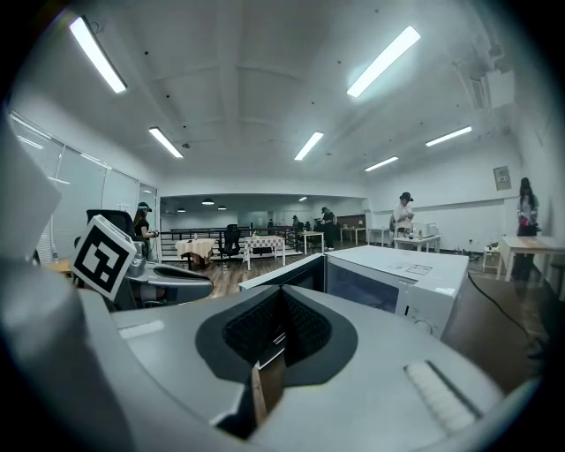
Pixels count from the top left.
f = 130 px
The distance between the lens and the spot at (380, 115) is 7 feet.
By my estimate, the spot at (367, 156) is 13 feet from the camera.
Measured from the camera, the closer of the spot at (358, 200) and the spot at (344, 192) is the spot at (344, 192).
Measured point to point, the spot at (367, 156) and the spot at (358, 200) are 8 feet apart.
Checking the spot at (176, 121) against the spot at (365, 242), the farther from the camera turns out to be the spot at (365, 242).
The distance between the lens and the spot at (311, 240) is 18 feet.
